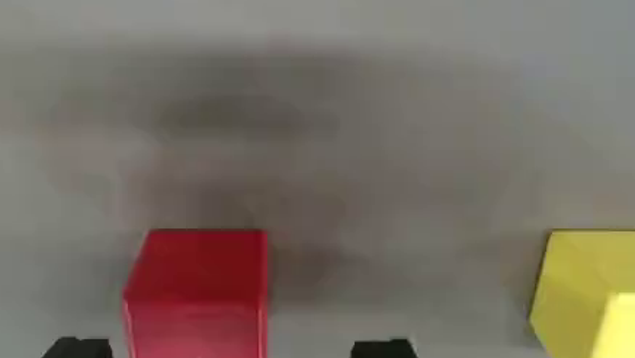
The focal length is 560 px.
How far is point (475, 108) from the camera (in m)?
0.21
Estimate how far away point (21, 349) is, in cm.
25.7
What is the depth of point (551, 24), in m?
0.20
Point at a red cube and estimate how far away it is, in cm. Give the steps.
Pixel: (198, 313)
Opposite edges: (124, 315), (266, 315)
Apparent span = 266 − 124 = 142 px
True span ≈ 4.7 cm
Distance = focal length × true span ÷ apparent span = 560 × 4.7 ÷ 142 = 18.5 cm
